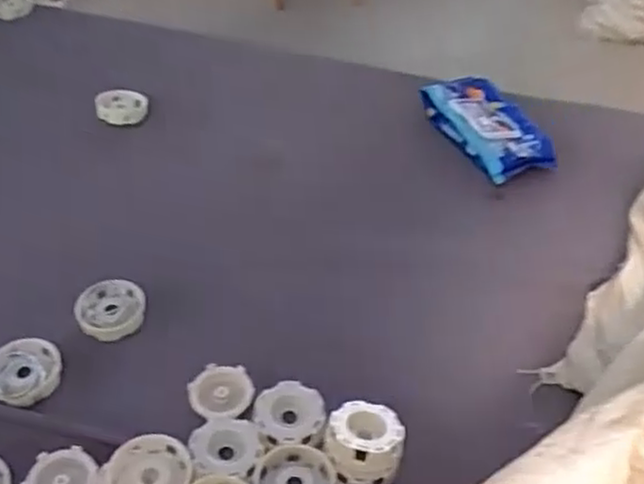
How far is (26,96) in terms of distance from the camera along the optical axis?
98.1cm

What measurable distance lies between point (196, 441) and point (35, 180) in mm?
562

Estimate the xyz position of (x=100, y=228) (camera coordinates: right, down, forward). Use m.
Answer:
(-0.307, -0.019, 0.977)

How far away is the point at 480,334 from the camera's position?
2.511ft

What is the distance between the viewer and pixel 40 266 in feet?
3.318

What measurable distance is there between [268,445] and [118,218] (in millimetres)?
492

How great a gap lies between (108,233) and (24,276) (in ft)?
0.512

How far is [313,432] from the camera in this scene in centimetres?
59.3

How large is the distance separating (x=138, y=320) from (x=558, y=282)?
425 millimetres

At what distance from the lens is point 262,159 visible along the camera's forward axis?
3.008 feet

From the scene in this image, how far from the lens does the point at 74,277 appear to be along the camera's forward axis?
100.9 cm

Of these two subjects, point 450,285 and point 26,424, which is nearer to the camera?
point 26,424

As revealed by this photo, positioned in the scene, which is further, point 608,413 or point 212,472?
point 212,472

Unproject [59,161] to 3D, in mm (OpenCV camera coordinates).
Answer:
(-363, -111, 975)

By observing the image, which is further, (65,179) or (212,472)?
(65,179)

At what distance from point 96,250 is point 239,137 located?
0.262 metres

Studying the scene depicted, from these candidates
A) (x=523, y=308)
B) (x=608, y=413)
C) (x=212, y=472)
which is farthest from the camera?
(x=523, y=308)

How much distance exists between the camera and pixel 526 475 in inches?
14.82

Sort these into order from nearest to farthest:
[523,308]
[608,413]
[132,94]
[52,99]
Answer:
[608,413] < [523,308] < [132,94] < [52,99]

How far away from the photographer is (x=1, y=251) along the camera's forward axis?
1013 millimetres

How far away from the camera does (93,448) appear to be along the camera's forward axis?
0.587 meters

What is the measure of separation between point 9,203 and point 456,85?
63.5 centimetres

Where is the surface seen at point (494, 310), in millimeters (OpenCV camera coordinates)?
(184, 72, 757)
